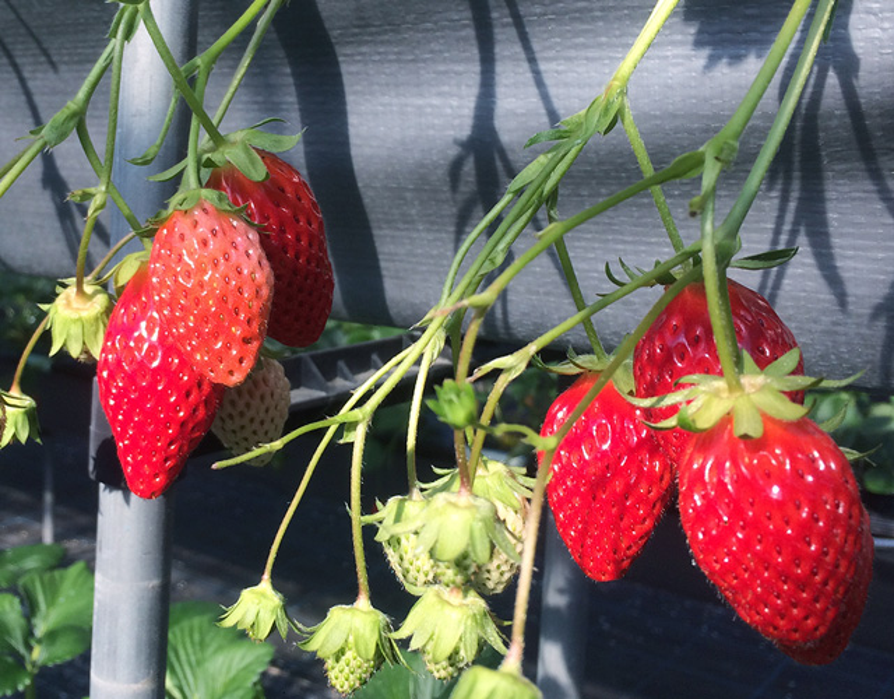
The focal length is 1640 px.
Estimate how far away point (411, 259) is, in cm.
50.0
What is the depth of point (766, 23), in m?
0.400
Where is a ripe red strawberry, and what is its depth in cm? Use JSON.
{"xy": [780, 530], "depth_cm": 30.4}
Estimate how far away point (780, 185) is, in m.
0.418
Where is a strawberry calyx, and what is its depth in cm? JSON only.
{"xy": [736, 399], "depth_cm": 29.4}
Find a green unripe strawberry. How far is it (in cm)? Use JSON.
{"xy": [450, 629], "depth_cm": 36.8}
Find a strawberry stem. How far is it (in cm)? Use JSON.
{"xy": [358, 509], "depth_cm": 33.6}
